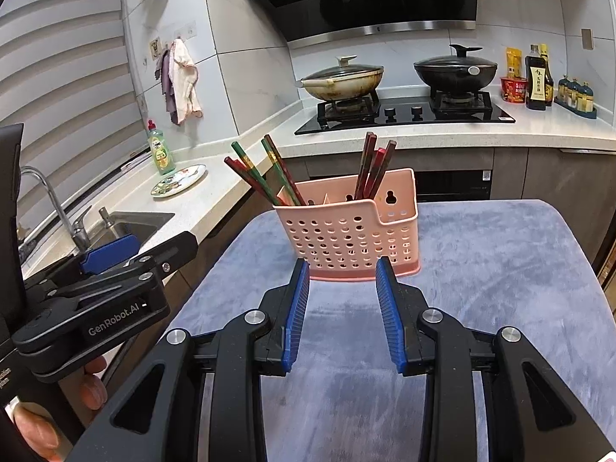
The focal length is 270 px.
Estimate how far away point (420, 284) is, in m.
0.36
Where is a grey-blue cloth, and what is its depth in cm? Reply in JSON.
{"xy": [498, 264], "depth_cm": 34.6}
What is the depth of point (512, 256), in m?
0.35
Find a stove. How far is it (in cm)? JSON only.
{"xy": [370, 111], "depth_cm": 94.4}
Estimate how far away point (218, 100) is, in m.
0.79
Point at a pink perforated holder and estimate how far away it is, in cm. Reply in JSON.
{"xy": [341, 237], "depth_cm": 34.7}
